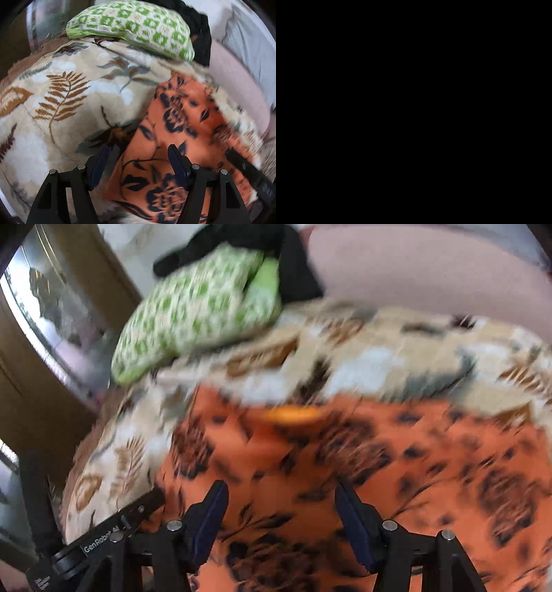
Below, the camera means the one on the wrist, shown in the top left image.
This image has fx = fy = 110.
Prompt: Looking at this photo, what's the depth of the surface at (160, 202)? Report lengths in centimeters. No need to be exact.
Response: About 9 cm from the camera.

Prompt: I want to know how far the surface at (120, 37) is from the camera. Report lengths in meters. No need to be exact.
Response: Roughly 0.29 m from the viewpoint.

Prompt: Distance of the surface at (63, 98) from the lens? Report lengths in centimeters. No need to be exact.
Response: Approximately 16 cm.

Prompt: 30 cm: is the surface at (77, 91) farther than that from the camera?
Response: No.

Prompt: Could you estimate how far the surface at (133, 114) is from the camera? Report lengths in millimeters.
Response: Roughly 184 mm.

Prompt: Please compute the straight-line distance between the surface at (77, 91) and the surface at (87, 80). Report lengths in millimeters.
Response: Estimated: 37 mm.

